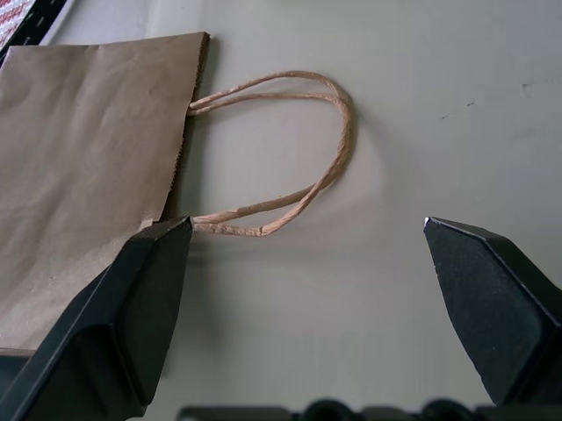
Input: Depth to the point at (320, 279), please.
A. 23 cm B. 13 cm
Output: B. 13 cm
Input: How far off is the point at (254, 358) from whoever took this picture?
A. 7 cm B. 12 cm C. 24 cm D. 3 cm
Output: B. 12 cm
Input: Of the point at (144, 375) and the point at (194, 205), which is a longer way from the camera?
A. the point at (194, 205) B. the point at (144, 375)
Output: A. the point at (194, 205)
